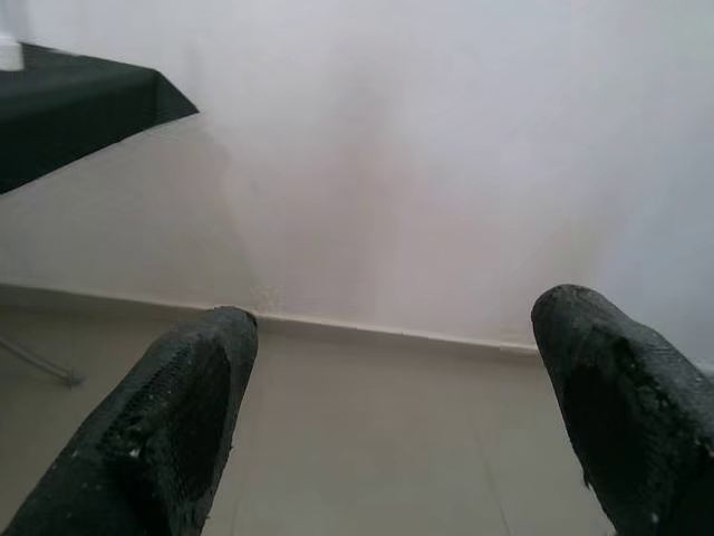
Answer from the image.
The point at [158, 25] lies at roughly 0.849 metres from the camera.
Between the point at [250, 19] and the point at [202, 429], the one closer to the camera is the point at [202, 429].
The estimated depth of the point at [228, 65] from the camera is 0.876 metres.
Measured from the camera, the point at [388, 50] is 0.861 metres away.
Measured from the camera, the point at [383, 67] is 0.876 metres away.
